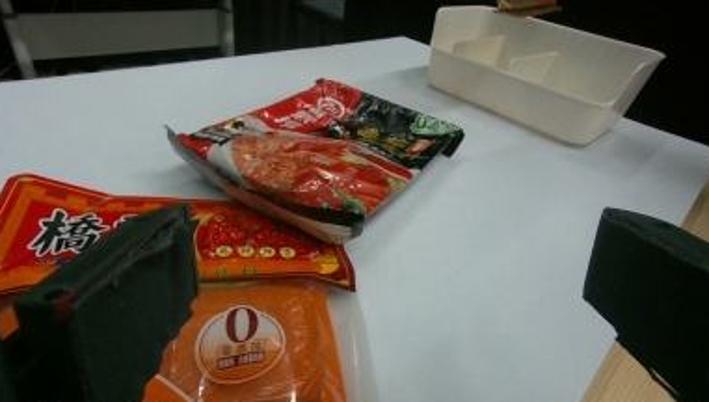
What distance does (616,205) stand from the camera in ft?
1.128

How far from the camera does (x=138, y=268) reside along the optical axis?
6.6 cm

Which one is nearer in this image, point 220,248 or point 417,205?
point 220,248

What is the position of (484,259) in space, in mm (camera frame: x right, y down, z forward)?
(84, 38, 260)

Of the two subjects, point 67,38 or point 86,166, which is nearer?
point 86,166

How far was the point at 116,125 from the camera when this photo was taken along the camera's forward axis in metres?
0.338

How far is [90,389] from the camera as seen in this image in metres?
0.055

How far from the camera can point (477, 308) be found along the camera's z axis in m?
0.225

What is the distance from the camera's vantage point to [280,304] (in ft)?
0.615

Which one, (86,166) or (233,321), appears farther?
(86,166)

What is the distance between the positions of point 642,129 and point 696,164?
8.6 cm

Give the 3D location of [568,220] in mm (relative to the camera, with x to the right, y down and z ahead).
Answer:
(167, 15, 313)

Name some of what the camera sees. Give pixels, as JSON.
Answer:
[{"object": "orange clear-fronted packet", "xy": [248, 356]}]

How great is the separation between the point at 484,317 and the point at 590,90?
1.364 ft

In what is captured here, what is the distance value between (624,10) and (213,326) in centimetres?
80.5

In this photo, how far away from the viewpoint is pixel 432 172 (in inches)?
13.59

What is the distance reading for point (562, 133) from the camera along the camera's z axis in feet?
1.404

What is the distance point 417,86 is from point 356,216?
351 millimetres
